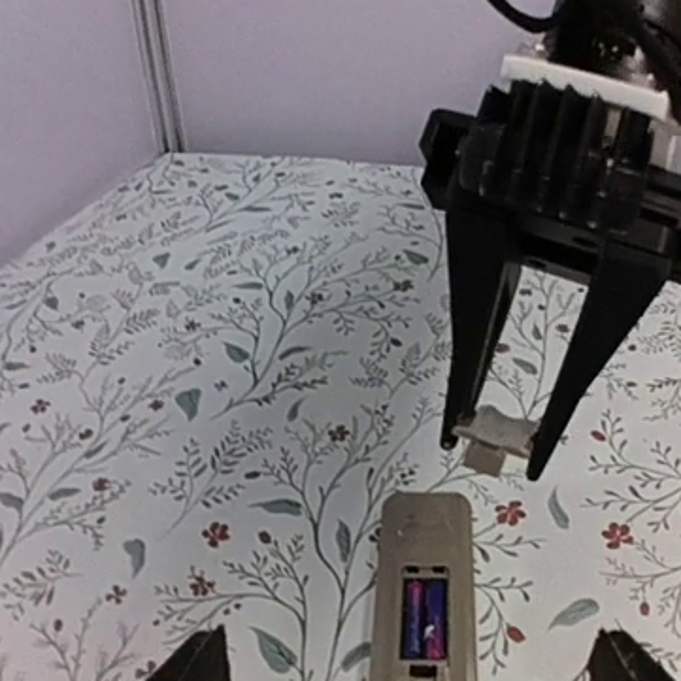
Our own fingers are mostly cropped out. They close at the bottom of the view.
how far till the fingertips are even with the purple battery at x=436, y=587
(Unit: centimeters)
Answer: Approx. 15.3 centimeters.
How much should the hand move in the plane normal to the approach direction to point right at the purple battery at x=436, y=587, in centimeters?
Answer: To line the gripper up with the purple battery at x=436, y=587 in its own frame, it should move 1.3 centimeters to the right and 14.9 centimeters down.
